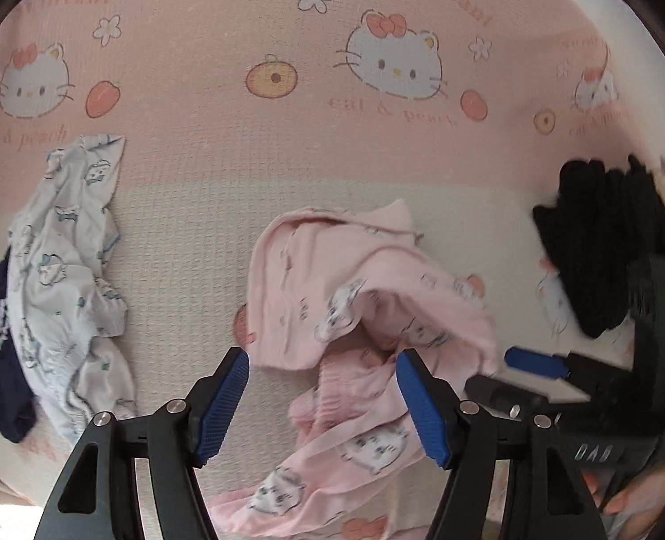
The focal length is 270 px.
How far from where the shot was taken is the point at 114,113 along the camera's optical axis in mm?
243

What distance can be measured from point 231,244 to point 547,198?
1.535ft

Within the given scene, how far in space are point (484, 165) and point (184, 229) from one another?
381mm

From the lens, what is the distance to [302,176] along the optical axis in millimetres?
277

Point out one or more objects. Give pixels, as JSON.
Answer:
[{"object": "crumpled pink garment", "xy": [361, 314]}]

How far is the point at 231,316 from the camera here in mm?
220

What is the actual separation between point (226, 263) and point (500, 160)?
395 mm

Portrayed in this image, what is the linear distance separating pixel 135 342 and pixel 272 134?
0.850ft

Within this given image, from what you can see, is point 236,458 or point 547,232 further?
point 547,232

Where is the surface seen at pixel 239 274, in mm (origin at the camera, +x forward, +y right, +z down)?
(235, -83, 4)

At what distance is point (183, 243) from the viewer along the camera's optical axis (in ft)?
0.77

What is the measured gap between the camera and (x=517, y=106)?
0.32m

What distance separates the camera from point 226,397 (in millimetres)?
78

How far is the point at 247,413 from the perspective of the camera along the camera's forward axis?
7.63 inches

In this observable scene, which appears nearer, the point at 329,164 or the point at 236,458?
the point at 236,458

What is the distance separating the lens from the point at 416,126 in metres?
0.31

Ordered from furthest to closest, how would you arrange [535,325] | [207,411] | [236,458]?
[535,325] > [236,458] > [207,411]

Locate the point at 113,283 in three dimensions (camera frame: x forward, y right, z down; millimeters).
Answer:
(199, -209, 12)
